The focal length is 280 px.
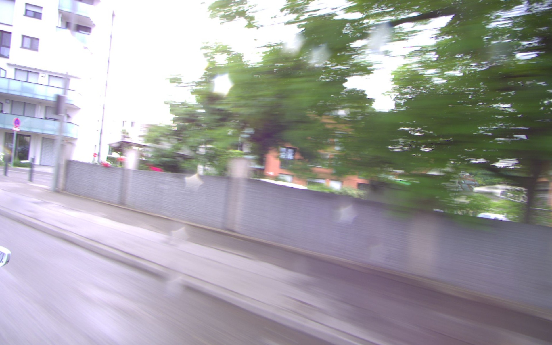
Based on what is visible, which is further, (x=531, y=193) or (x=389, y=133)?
(x=531, y=193)

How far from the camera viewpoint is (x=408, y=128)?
4225 mm

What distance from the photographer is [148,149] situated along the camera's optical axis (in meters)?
10.0

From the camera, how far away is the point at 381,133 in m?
4.77

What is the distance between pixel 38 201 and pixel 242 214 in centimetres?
548

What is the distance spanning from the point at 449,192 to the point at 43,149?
3403 centimetres

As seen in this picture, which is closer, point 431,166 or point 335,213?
point 431,166

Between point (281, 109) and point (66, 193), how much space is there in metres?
8.02

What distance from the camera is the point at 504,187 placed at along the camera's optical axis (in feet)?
16.3

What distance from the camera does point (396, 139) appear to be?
14.2 feet

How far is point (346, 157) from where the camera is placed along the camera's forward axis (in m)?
4.99

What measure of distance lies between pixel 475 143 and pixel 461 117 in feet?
1.27

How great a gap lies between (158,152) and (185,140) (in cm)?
161

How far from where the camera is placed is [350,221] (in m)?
5.21

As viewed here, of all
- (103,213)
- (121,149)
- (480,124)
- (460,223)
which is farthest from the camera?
(121,149)

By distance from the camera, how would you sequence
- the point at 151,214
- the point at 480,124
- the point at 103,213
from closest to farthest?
the point at 480,124
the point at 103,213
the point at 151,214

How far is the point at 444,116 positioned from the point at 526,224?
2.96 m

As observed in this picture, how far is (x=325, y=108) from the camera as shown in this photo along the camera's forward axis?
11.6 ft

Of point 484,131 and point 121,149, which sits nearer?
point 484,131

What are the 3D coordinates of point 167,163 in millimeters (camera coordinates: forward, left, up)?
(9862, 3828, 552)

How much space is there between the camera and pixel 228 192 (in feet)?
21.3

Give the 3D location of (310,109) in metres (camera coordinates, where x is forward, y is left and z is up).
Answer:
(3.52, -0.42, 0.85)

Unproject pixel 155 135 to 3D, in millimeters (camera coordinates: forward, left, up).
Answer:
(8722, 3732, 1333)
